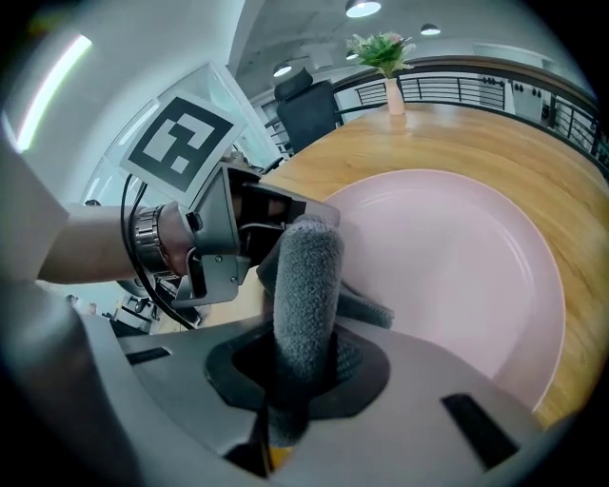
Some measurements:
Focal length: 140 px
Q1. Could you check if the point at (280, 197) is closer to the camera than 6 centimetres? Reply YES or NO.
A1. NO

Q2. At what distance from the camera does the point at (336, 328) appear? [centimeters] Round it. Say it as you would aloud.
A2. seven centimetres

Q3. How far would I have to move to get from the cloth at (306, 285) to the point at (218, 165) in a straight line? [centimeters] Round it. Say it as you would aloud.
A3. eight centimetres

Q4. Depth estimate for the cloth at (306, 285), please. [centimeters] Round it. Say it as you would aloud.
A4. seven centimetres

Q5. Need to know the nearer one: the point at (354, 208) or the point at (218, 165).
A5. the point at (218, 165)

